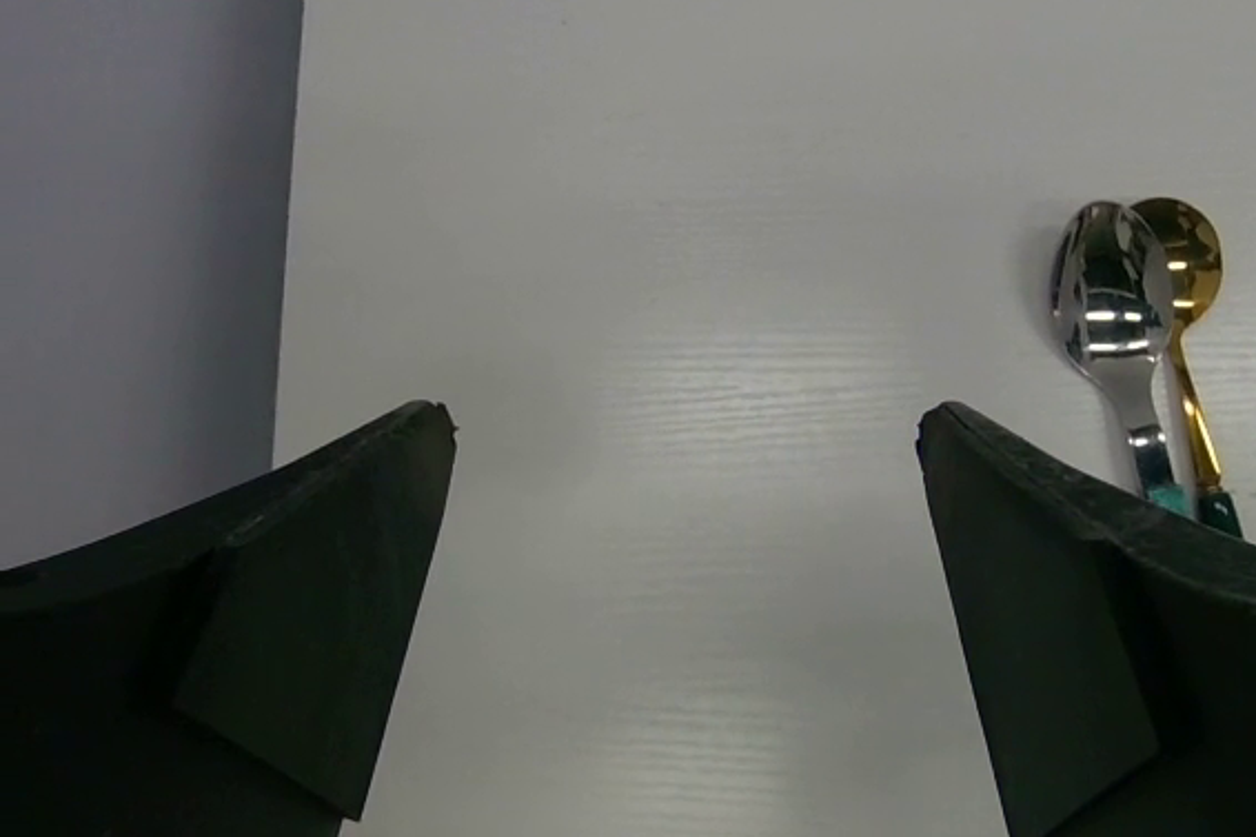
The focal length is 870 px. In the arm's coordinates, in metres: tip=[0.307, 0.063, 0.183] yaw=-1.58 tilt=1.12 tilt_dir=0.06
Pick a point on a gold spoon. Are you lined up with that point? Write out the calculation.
Gold spoon: at (1186, 258)
Spot straight below the gripper: (767, 467)
Offset right in the image ≈ 0.143 m
Offset up in the image ≈ 0.065 m
Image right, in the arm's axes = (cos(yaw), sin(yaw)) = (cos(-1.58), sin(-1.58)) = (-0.009, -1.000)
Image up, in the arm's axes = (-sin(yaw), cos(yaw)) = (1.000, -0.009)
Move = offset right * image right + offset up * image up = 0.143 * (-0.009, -1.000) + 0.065 * (1.000, -0.009) = (0.064, -0.144) m
Goal = tip + move = (0.307, 0.063) + (0.064, -0.144) = (0.371, -0.081) m
Distance to move = sqrt(0.064^2 + (-0.144)^2) = 0.158 m
Lined up (within 0.02 m)? 0.158 >= 0.02, so no
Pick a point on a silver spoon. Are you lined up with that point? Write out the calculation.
Silver spoon: at (1106, 305)
Spot straight below the gripper: (767, 467)
Offset right in the image ≈ 0.116 m
Offset up in the image ≈ 0.050 m
Image right, in the arm's axes = (cos(yaw), sin(yaw)) = (cos(-1.58), sin(-1.58)) = (-0.009, -1.000)
Image up, in the arm's axes = (-sin(yaw), cos(yaw)) = (1.000, -0.009)
Move = offset right * image right + offset up * image up = 0.116 * (-0.009, -1.000) + 0.050 * (1.000, -0.009) = (0.049, -0.116) m
Goal = tip + move = (0.307, 0.063) + (0.049, -0.116) = (0.356, -0.053) m
Distance to move = sqrt(0.049^2 + (-0.116)^2) = 0.126 m
Lined up (within 0.02 m)? 0.126 >= 0.02, so no
